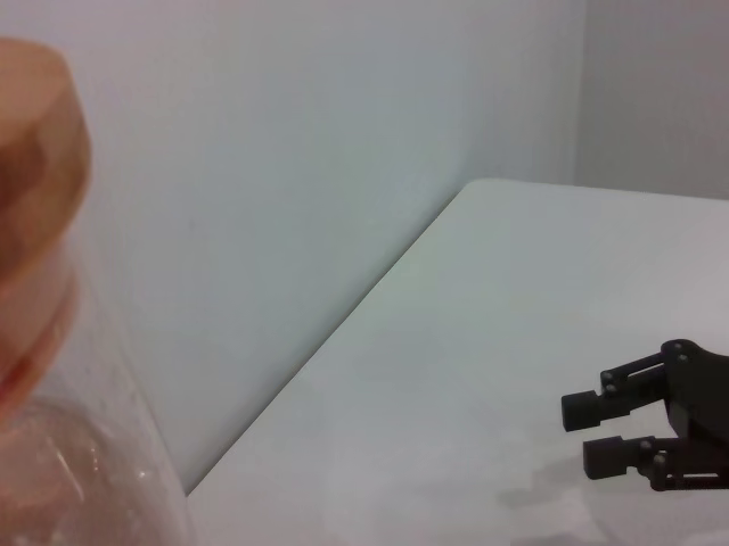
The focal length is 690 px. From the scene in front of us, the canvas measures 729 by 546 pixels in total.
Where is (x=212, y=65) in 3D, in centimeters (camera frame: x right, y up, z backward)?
(-7.8, 11.4, -37.6)

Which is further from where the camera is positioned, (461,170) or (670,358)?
(461,170)

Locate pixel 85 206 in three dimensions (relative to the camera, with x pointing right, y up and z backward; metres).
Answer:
(-0.125, 0.033, -0.324)

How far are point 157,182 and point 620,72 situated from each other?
822 mm

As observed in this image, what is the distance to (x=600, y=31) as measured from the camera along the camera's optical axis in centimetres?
97.0

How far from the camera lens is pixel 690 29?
2.998 feet

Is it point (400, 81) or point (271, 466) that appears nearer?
point (271, 466)

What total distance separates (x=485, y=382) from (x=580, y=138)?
706mm

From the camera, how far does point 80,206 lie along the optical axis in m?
0.32

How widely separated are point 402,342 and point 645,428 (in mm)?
173

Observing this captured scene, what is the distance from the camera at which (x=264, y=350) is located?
469mm

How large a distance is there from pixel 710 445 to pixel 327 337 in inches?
11.67

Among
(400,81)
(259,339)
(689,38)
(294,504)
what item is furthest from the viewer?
(689,38)

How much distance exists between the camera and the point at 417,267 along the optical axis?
601 millimetres

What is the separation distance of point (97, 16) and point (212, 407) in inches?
9.14

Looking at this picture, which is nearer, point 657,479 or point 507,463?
point 657,479

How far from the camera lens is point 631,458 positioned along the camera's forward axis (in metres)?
0.30

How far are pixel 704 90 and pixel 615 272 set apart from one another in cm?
51.7

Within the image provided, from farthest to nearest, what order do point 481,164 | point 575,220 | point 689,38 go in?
point 689,38, point 481,164, point 575,220

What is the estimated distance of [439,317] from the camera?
1.757ft

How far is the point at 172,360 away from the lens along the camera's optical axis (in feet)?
1.29

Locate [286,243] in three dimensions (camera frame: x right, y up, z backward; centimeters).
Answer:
(-4.7, 2.2, -46.6)

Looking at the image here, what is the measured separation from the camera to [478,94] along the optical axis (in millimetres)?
702
